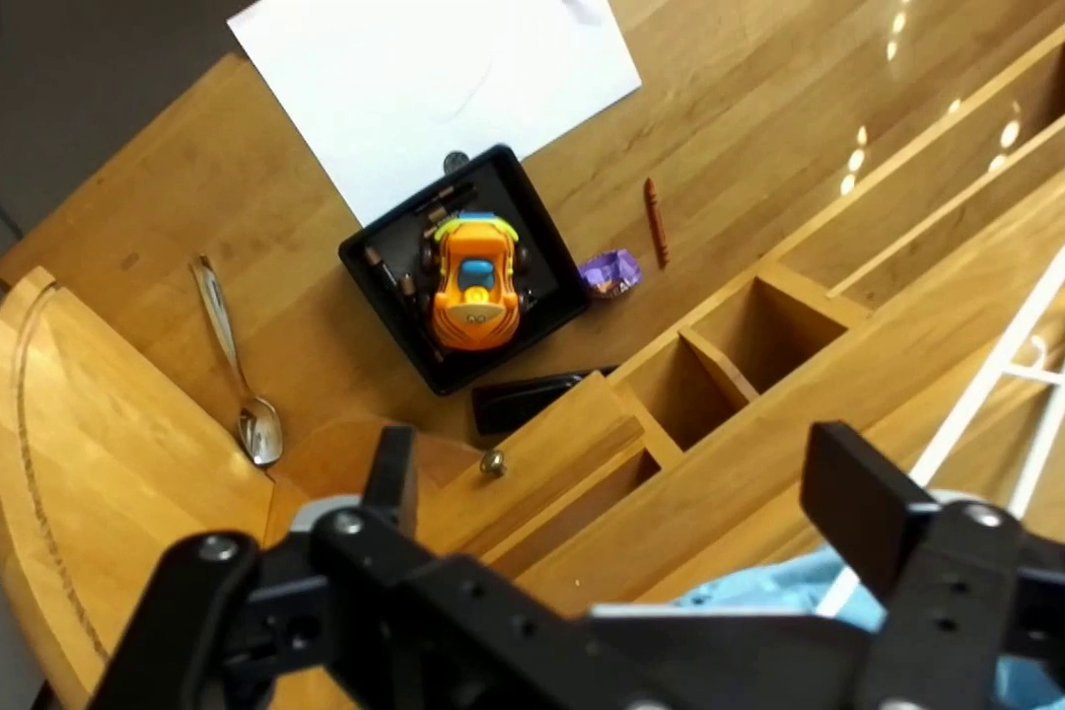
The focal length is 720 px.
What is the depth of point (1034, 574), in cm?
11.0
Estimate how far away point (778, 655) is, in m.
0.088
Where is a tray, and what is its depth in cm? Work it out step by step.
Pixel: (549, 250)
Edges: (385, 326), (551, 219)
Span in the image = √((551 − 385)² + (326 − 219)²) = 197 px
Physical span ≈ 17.7 cm
Distance = focal length × physical span / span in the image = 720 × 17.7 / 197 = 64.7 cm
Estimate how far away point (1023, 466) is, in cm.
32.1
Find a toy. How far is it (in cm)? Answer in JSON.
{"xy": [475, 297], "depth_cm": 62.3}
